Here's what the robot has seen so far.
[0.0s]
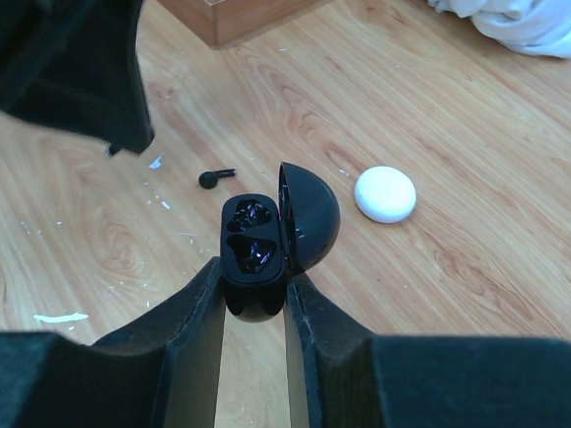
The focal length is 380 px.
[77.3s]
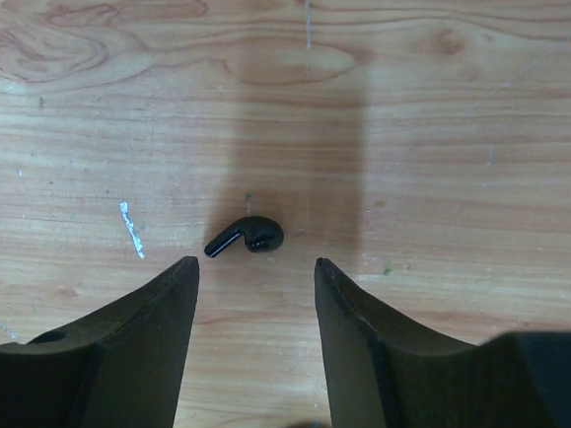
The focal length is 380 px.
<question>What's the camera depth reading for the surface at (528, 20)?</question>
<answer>That's 4.9 inches.</answer>
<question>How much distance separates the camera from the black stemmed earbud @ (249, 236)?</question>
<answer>6.0 inches, roughly.</answer>
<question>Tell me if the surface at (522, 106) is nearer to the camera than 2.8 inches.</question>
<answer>no</answer>
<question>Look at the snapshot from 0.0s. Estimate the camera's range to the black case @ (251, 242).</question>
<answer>It's 4.9 inches away.</answer>
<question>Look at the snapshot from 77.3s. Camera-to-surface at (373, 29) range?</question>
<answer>It's about 5.0 inches away.</answer>
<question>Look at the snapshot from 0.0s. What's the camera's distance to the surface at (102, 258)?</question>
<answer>Looks like 10.6 inches.</answer>
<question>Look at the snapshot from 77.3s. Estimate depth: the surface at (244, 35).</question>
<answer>The camera is 5.0 inches from the surface at (244, 35).</answer>
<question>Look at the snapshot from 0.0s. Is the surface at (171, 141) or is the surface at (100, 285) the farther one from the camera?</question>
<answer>That's the surface at (171, 141).</answer>
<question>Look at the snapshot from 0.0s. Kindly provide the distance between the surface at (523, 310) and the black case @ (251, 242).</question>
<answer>It's about 10.3 inches.</answer>
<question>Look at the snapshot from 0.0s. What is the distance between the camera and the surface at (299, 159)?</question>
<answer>I'd say 13.3 inches.</answer>
